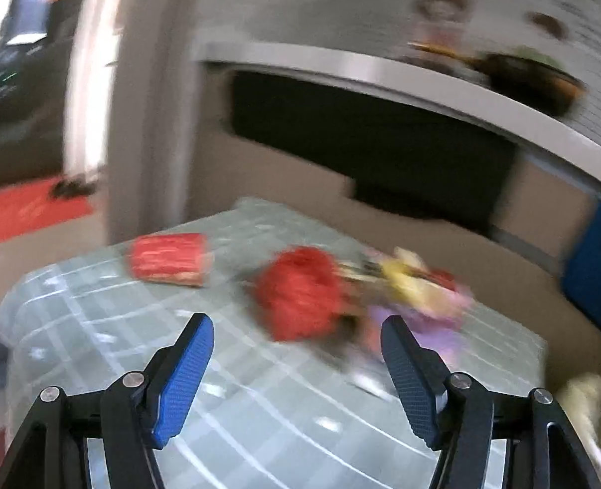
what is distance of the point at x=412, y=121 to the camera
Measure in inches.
around 18.9in

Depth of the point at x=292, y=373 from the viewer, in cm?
around 28.1cm

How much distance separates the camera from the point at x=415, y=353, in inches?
around 3.4in

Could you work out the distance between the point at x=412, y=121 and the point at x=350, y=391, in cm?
around 43.9cm

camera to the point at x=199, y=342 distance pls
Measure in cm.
around 9.7cm

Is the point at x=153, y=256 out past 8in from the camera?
yes

